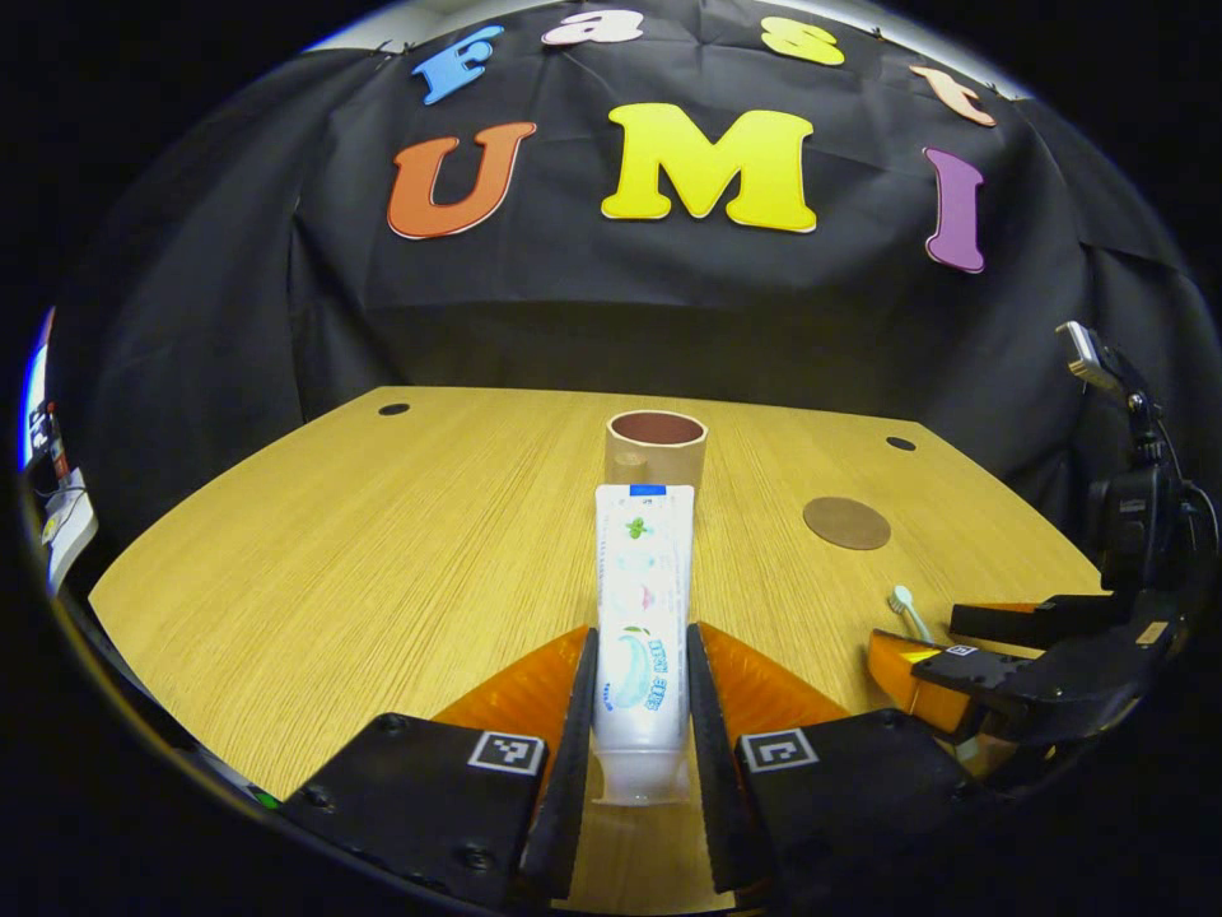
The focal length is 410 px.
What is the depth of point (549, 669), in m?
0.12
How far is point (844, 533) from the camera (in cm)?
33.4
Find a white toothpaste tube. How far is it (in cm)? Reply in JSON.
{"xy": [642, 599], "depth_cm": 13.4}
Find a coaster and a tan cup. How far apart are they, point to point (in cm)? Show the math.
Coaster: at (847, 522), depth ≈ 35.0 cm
Tan cup: at (656, 448), depth ≈ 26.6 cm
Offset across the image ≈ 19.9 cm
Depth offset = 35.0 − 26.6 = 8.4 cm
Total distance = √(offset across the image² + depth offset²) = √(19.9² + 8.4²) = 21.6 cm
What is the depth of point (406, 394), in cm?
64.2
